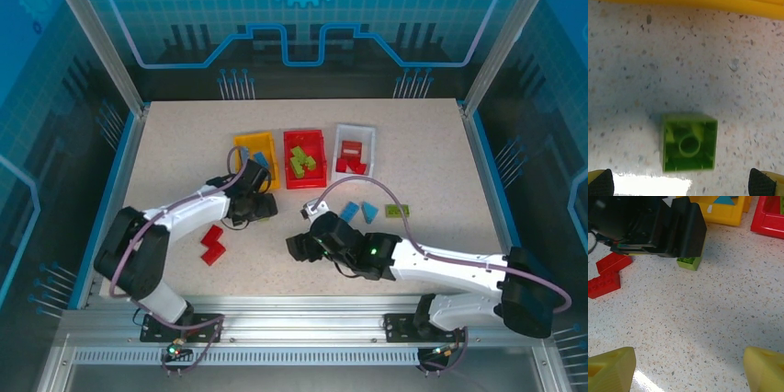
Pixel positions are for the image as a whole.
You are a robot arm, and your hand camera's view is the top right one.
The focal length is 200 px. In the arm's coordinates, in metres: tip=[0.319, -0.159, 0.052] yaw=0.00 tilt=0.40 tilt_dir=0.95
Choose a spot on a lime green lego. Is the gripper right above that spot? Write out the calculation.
Lime green lego: pixel (689, 142)
Where the gripper would land: (672, 162)
Offset right in the picture: about 0.011 m
Offset up in the picture: about 0.011 m
Picture right, in the arm's axes = (cos(yaw), sin(yaw)) = (cos(0.00), sin(0.00)) = (1.000, 0.000)
Picture up, in the arm's axes = (-sin(yaw), cos(yaw)) = (0.000, 1.000)
Move = offset right * picture right + offset up * picture up = 0.011 * (1.000, 0.000) + 0.011 * (0.000, 1.000) = (0.011, 0.011) m
New position = tip + move = (0.319, -0.159) + (0.011, 0.011) = (0.330, -0.148) m
Distance to move = sqrt(0.011^2 + 0.011^2) = 0.016 m
Lined up (within 0.02 m)? 0.016 < 0.02, so yes
